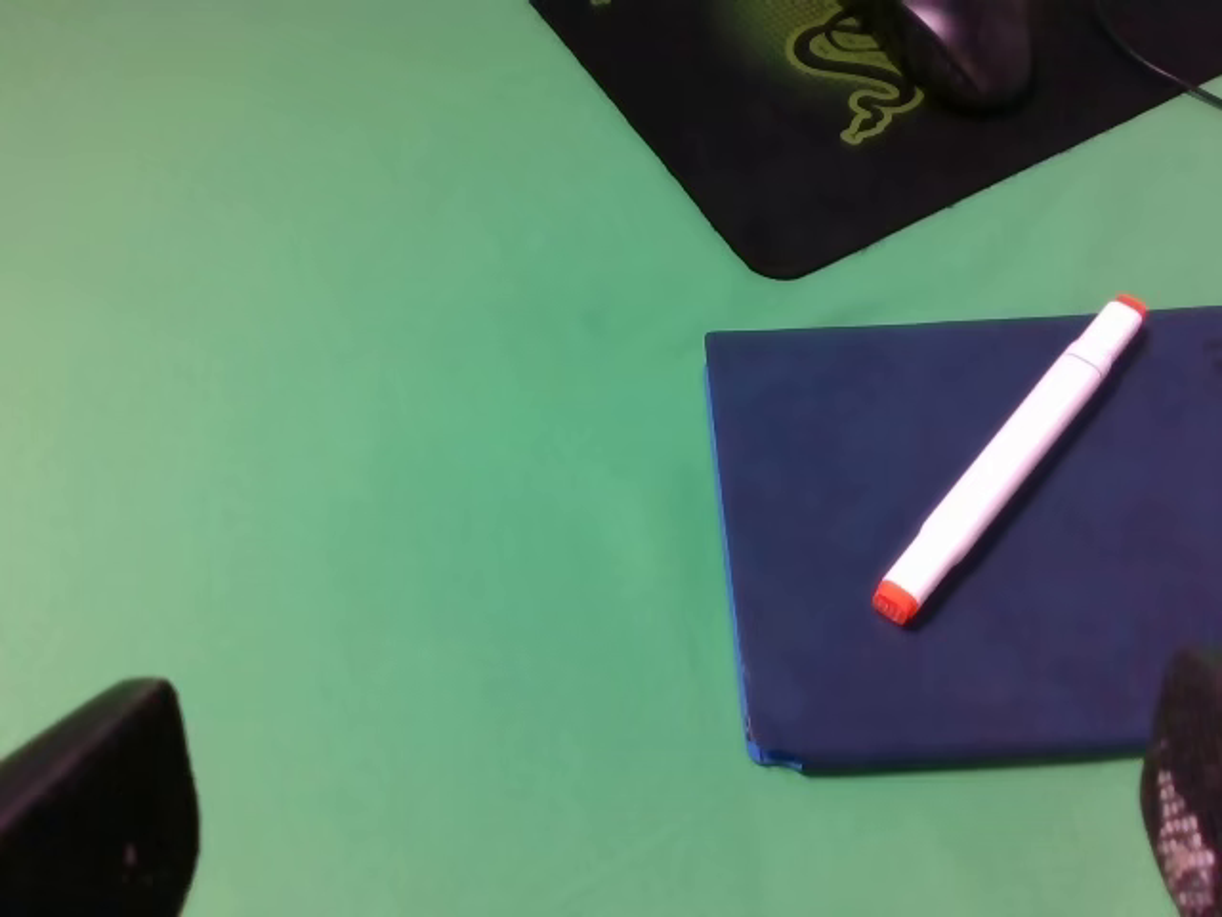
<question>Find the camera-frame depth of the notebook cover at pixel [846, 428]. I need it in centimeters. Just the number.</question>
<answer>40.5</answer>
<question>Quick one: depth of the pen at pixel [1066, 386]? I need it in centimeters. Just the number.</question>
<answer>39.7</answer>
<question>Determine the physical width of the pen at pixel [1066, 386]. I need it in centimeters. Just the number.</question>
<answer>1.6</answer>
